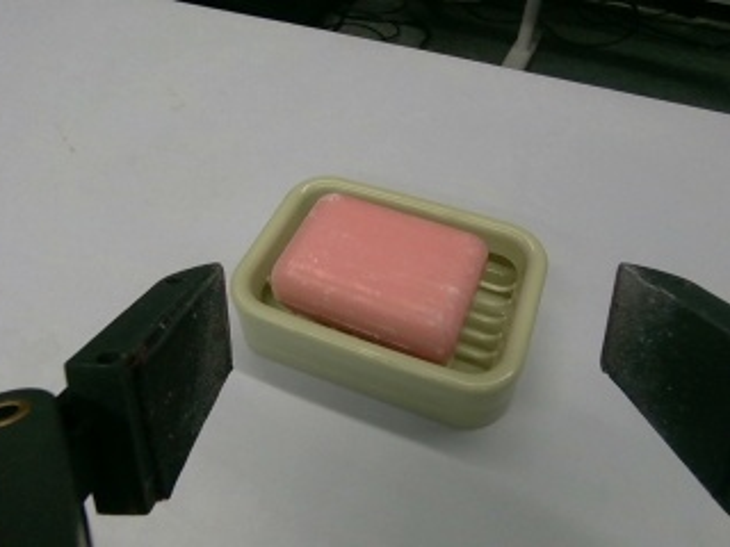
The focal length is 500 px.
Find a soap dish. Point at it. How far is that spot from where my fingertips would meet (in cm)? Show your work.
Where the fingertips would meet: pixel (414, 302), depth: about 11.2 cm
Soap dish: pixel (459, 393), depth: about 17.9 cm
Forward = object depth - fingertip depth = 17.9 - 11.2 = 6.7 cm
Right of the fingertips: about 2.2 cm
Down from the fingertips: about 3.7 cm
Straight-line distance = sqrt(forward^2 + right^2 + down^2) = sqrt(6.7^2 + 2.2^2 + 3.7^2) = 8.0 cm
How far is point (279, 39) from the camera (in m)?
0.378
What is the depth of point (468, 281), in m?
0.190
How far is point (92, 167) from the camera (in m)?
0.296
